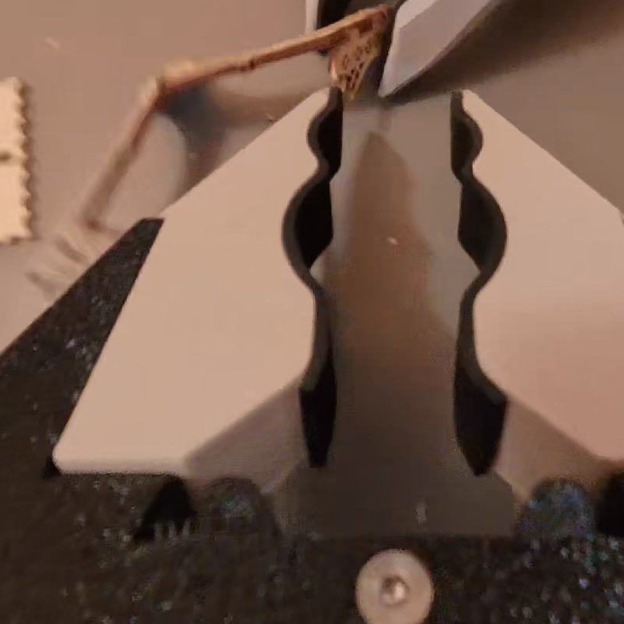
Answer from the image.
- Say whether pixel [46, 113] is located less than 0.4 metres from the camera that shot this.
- Yes
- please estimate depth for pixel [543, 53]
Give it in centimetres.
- Approximately 16.2 centimetres
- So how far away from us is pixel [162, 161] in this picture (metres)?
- Approximately 0.175 metres
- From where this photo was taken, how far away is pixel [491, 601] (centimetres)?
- Approximately 5.5 centimetres
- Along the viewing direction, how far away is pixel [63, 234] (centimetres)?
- Approximately 17.7 centimetres
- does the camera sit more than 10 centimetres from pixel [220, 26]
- Yes
